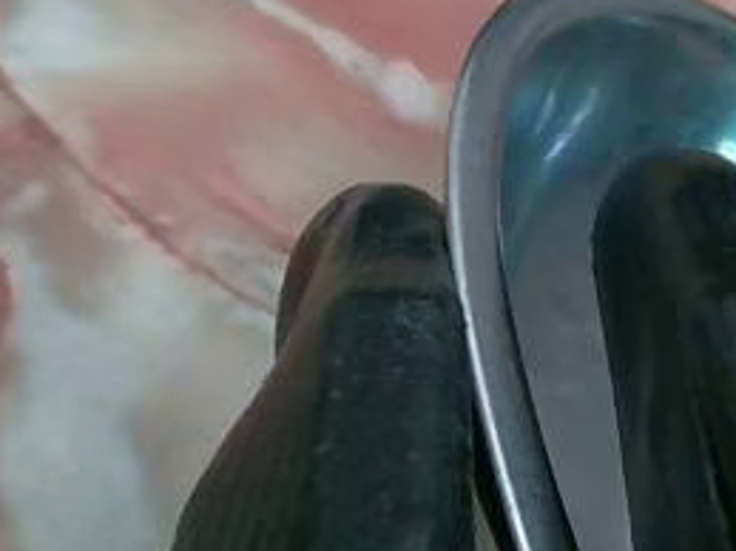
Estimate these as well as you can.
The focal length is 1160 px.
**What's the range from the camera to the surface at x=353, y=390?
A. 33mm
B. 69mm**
B. 69mm

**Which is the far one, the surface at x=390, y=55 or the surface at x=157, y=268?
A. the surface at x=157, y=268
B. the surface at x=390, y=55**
B. the surface at x=390, y=55

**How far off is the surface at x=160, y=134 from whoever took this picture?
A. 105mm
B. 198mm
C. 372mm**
B. 198mm

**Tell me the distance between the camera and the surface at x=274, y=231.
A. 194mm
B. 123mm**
A. 194mm

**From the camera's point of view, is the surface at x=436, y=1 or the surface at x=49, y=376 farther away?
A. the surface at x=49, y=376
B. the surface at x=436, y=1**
B. the surface at x=436, y=1

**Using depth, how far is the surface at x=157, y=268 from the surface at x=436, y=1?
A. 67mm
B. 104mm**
B. 104mm

